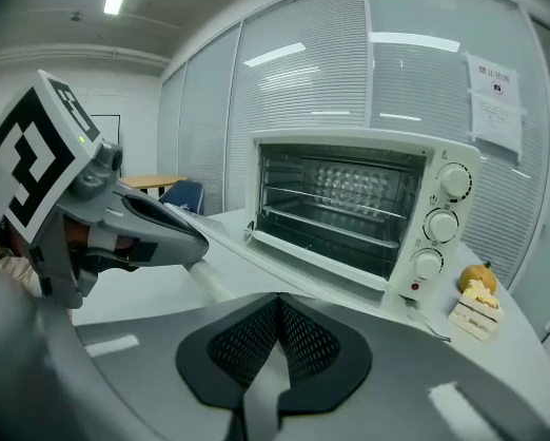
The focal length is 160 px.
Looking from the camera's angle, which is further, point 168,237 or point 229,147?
point 229,147

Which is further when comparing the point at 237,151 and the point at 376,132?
the point at 237,151

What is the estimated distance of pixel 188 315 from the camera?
2.82 inches

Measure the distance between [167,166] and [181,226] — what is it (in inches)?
104.20

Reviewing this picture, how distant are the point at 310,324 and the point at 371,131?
0.243 m

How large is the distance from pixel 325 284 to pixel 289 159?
330 millimetres

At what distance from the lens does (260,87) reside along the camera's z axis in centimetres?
92.0

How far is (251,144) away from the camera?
1.072 ft

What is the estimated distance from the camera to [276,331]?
9.8 centimetres

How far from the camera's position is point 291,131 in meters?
0.262

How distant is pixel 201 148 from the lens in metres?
1.448

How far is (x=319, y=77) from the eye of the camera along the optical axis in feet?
2.264

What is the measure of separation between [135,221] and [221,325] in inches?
3.64

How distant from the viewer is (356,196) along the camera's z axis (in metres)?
0.434

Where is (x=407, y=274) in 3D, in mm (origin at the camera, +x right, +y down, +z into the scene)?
(203, 85, 194)

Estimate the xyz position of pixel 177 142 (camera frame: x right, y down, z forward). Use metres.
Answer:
(-1.280, -1.003, 1.767)

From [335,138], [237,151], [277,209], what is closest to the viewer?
[335,138]

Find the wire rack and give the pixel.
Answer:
[337, 210]
